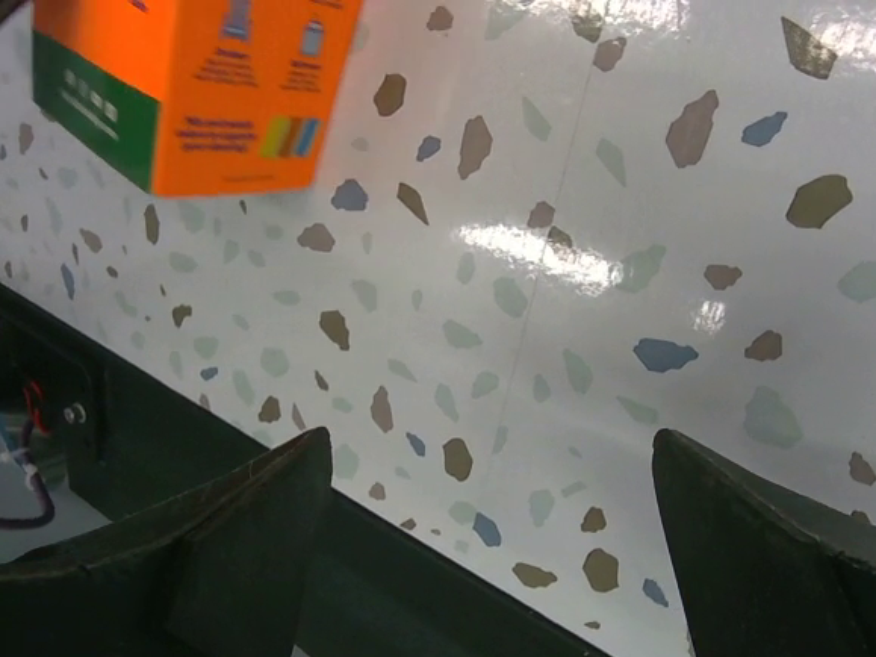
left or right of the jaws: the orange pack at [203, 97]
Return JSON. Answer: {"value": "left"}
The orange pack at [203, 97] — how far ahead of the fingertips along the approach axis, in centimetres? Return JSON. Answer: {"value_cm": 9.2}
